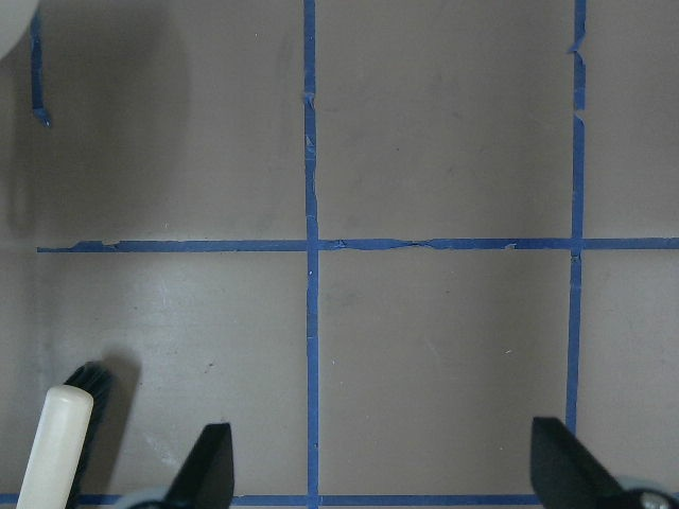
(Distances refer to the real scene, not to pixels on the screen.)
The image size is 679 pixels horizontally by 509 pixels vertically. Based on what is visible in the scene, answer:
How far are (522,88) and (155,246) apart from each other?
355 mm

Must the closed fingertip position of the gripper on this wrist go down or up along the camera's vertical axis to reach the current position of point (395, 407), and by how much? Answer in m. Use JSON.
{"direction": "down", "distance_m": 0.083}

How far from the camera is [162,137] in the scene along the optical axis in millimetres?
438

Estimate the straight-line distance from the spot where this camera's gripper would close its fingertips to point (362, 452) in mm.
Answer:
321

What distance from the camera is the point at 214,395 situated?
453 millimetres

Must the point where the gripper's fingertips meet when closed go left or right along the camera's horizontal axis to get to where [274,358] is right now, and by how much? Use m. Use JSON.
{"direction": "left", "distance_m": 0.073}

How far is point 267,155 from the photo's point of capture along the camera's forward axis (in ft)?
1.437

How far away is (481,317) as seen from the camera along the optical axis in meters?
0.446

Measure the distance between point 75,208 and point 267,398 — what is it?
0.800ft

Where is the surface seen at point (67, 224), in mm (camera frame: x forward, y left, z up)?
(444, 247, 27)

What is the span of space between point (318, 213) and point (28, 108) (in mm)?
275

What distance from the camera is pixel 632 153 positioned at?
0.435 m

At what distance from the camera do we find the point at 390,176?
438 millimetres

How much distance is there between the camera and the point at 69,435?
1.341 feet

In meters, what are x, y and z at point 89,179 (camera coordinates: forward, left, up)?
(0.441, 0.226, 0.067)

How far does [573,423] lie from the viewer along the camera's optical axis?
0.452m

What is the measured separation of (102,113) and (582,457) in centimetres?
45.2

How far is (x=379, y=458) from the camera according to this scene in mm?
455

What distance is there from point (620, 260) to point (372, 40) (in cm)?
29.4

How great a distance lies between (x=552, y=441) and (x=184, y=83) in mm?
413

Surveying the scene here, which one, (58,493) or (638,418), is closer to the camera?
(58,493)

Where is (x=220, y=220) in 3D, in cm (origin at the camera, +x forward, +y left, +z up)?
(44.2, 10.9, 3.1)

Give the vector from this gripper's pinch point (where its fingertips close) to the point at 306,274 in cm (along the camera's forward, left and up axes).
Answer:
(28.5, 4.4, 4.0)
